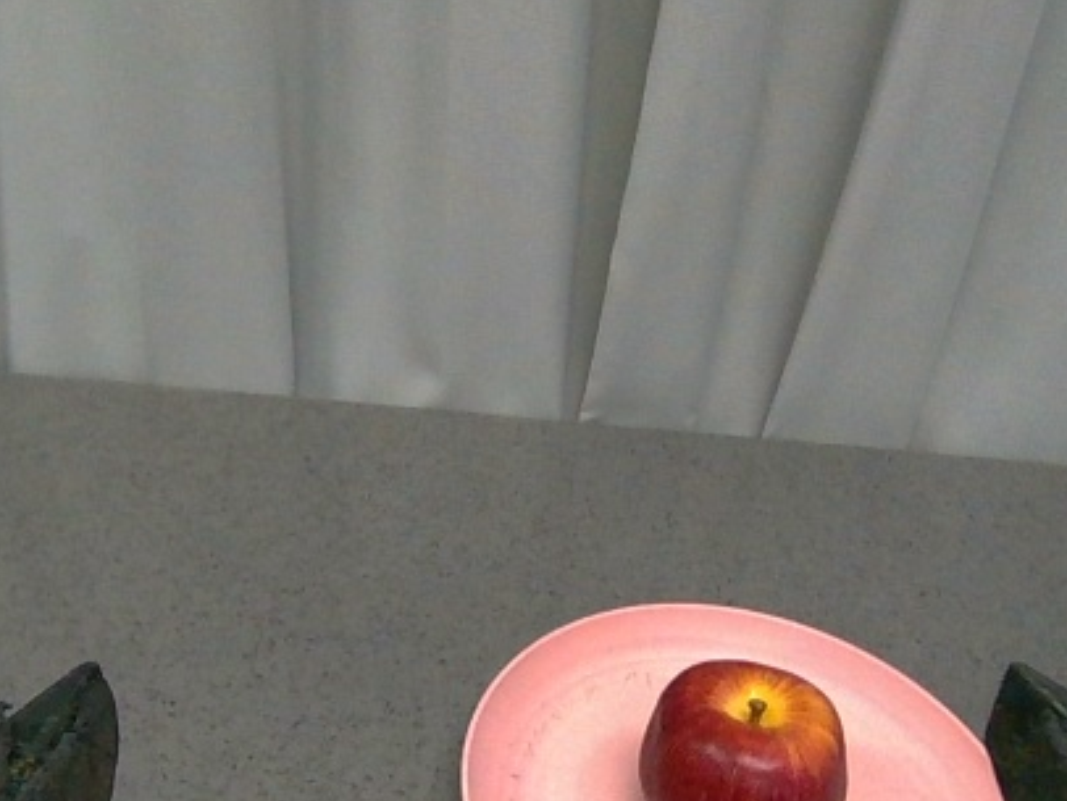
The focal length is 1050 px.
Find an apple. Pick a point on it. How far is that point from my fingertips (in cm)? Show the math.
Where the fingertips would meet: at (551, 697), depth ≈ 10.2 cm
Apple: at (742, 752), depth ≈ 37.3 cm
Forward = object depth − fingertip depth = 37.3 − 10.2 = 27.1 cm
Right of the fingertips ≈ 9.6 cm
Down from the fingertips ≈ 6.9 cm
Total distance = √(forward² + right² + down²) = √(27.1² + 9.6² + 6.9²) = 29.6 cm
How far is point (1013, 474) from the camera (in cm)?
70.6
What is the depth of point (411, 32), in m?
0.61
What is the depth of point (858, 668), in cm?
48.9
